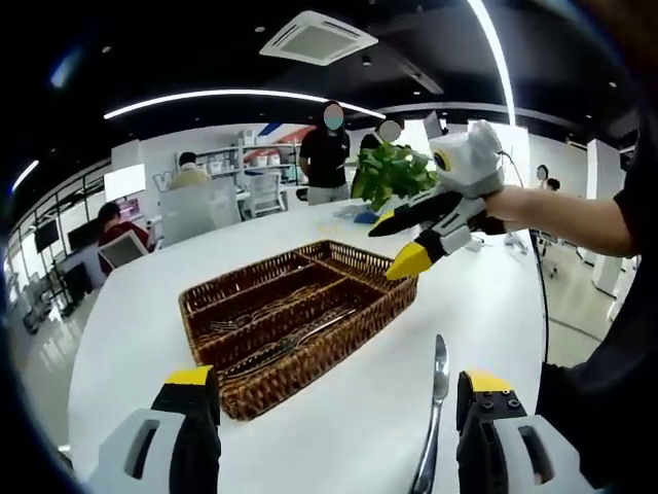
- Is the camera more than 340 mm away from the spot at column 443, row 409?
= Nope.
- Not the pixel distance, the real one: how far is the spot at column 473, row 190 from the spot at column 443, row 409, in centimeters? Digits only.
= 23.0
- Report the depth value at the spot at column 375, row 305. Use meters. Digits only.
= 0.272
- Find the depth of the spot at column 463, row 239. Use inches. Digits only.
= 7.5
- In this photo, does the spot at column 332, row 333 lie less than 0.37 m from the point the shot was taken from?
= Yep.
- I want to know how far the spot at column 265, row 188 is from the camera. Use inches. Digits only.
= 101.2
